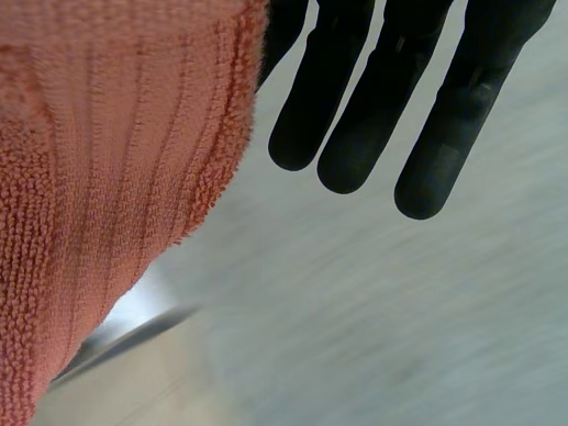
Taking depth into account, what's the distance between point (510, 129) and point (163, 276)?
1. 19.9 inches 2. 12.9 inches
1.
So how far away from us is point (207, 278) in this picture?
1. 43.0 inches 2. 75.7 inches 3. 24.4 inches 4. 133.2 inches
3.
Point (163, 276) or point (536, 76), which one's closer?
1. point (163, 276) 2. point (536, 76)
2.
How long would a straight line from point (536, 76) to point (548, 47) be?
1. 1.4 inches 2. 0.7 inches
1.
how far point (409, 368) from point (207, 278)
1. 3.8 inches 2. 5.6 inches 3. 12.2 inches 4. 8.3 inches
3.
